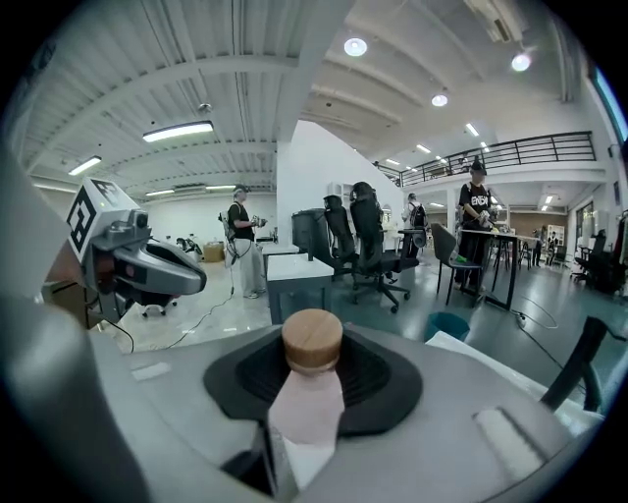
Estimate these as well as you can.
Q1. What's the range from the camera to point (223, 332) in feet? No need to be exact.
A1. Its depth is about 4 feet.

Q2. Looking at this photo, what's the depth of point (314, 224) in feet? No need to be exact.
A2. Roughly 7 feet.

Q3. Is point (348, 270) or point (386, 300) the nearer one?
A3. Closer: point (386, 300)

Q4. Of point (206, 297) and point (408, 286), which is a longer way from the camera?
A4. Point (206, 297) is further.

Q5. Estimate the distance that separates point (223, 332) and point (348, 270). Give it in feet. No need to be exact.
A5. Estimated: 6 feet.

